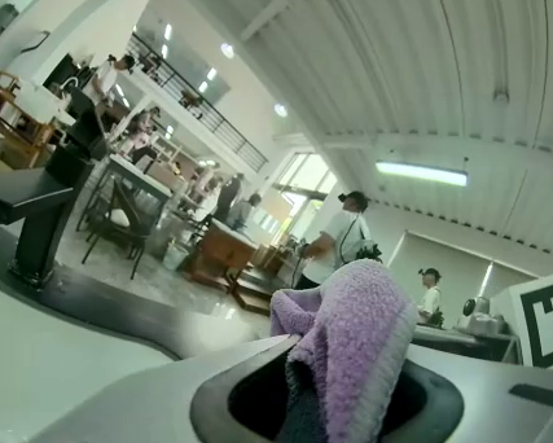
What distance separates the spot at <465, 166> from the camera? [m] Approx. 1.67 m
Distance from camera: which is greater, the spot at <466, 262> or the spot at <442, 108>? The spot at <466, 262>
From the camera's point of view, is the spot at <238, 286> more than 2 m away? Yes
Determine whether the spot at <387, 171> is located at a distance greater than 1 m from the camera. Yes
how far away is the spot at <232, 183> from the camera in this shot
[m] Approx. 2.89 m
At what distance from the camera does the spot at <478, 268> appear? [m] Approx. 2.16 m
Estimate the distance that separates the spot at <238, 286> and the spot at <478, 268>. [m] Approx. 3.90 m
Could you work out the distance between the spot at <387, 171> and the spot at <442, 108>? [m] Approx. 1.06 m
